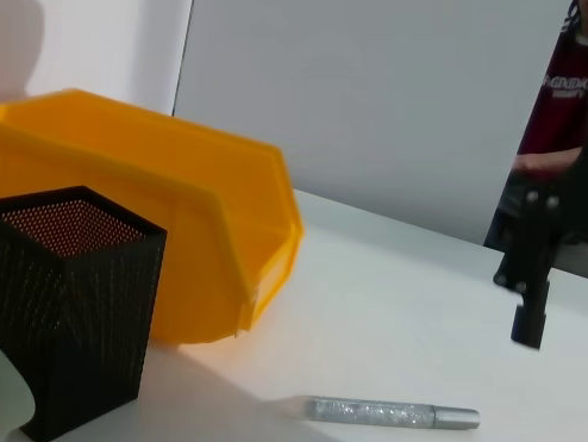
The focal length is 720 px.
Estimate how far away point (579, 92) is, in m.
2.005
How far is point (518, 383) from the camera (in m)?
0.536
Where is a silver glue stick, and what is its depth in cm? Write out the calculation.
Location: (394, 415)
Edge pixels: (269, 405), (480, 421)
Size in pixels = sqrt((480 - 269)**2 + (421 - 405)**2) = 212 px
Actual size ~ 13.5 cm
Distance from the camera = focal length * actual size / size in pixels = 720 * 13.5 / 212 = 45.8 cm
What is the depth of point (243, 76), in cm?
85.9
